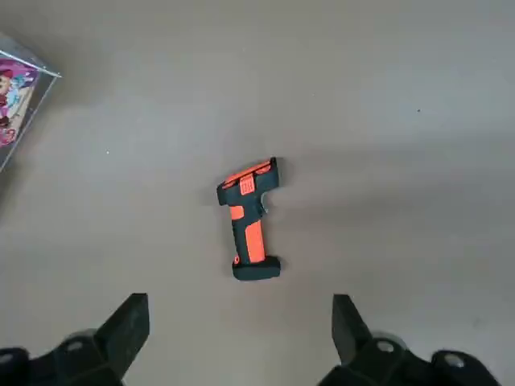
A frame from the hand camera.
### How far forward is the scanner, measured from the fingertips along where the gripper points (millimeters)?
338 millimetres

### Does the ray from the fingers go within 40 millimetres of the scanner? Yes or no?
Yes

